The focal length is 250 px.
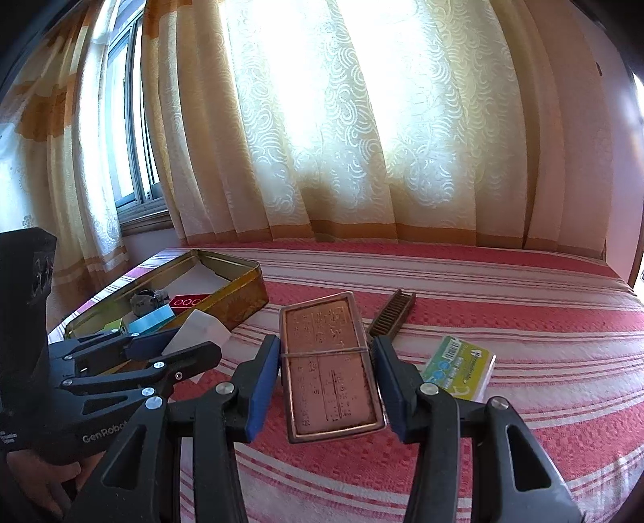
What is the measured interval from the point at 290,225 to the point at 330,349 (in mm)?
408

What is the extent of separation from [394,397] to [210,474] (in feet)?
0.214

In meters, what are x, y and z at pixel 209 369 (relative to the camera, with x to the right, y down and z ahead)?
(-0.077, 0.061, 0.144)

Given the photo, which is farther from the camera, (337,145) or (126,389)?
(337,145)

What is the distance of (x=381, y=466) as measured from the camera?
0.123 meters

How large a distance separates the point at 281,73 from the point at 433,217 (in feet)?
1.303

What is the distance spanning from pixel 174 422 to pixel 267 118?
1.508 feet

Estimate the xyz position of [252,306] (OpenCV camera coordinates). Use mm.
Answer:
(-90, 37, 297)

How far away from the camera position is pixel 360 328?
11.8 centimetres

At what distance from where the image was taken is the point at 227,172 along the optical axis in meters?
0.455

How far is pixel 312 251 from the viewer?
0.458m

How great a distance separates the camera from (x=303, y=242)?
19.71 inches

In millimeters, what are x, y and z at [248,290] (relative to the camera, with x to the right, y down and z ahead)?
(-91, 16, 287)

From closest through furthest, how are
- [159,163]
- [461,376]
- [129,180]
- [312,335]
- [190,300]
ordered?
[312,335] < [461,376] < [190,300] < [159,163] < [129,180]

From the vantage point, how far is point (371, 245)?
1.472 ft

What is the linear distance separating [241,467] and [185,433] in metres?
0.104

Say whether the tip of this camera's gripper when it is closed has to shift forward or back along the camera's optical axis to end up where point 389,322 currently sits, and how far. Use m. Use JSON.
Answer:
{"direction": "forward", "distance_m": 0.109}

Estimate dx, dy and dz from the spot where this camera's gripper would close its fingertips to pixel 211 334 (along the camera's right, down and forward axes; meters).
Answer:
(-0.080, 0.003, 0.027)

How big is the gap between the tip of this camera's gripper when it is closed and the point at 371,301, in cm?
17.6

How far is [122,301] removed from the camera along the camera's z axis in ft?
0.974

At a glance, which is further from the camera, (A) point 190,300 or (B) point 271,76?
(B) point 271,76

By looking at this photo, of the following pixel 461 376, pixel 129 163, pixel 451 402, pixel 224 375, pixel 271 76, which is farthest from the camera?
pixel 129 163

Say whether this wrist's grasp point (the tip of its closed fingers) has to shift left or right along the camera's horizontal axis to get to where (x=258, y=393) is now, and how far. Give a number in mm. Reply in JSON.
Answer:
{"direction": "left", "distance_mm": 25}

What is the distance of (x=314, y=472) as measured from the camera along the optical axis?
0.125 m

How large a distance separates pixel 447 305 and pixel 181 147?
23.88 inches

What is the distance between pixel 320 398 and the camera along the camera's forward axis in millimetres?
98

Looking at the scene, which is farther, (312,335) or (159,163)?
(159,163)
